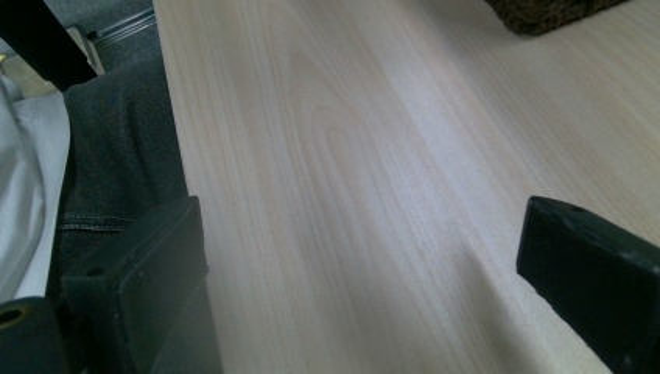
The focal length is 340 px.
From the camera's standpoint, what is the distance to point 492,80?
0.153m

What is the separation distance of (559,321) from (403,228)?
6.0 centimetres

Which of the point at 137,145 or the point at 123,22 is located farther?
the point at 123,22

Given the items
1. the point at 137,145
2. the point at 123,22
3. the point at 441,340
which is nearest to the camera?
the point at 441,340

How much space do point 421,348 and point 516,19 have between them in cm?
15.0

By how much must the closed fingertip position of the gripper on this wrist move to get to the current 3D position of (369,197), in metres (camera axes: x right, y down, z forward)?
(0.008, -0.002, 0.029)

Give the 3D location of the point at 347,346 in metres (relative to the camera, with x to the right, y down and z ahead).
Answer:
(0.007, 0.057, 0.121)

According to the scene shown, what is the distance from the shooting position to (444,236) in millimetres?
130

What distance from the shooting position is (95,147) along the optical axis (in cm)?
26.4

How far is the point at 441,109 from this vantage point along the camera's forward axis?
0.496ft

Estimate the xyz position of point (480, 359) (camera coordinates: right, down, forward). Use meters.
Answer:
(0.051, 0.058, 0.113)

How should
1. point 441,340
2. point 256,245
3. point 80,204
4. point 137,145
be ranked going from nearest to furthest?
point 441,340 → point 256,245 → point 80,204 → point 137,145

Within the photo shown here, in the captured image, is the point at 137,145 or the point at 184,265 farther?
the point at 137,145

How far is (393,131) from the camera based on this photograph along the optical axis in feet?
0.497

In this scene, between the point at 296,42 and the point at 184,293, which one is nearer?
the point at 184,293

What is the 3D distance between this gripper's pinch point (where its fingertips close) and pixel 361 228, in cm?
2.7

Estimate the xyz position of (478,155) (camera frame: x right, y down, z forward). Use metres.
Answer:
(0.062, -0.013, 0.140)

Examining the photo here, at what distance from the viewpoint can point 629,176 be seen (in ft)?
0.416

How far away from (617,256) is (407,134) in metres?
0.097

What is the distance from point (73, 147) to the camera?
0.859 ft

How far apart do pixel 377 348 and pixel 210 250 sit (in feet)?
0.256

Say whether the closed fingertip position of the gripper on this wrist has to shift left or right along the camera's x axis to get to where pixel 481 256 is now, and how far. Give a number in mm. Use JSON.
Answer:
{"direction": "right", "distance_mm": 48}

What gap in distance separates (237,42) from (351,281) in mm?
144

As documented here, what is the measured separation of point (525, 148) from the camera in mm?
138

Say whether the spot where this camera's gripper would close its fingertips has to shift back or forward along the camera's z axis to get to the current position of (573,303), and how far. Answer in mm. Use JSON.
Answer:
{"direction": "back", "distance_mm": 38}

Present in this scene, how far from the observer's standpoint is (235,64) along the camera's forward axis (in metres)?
0.183

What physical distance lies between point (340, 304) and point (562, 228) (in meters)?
0.080
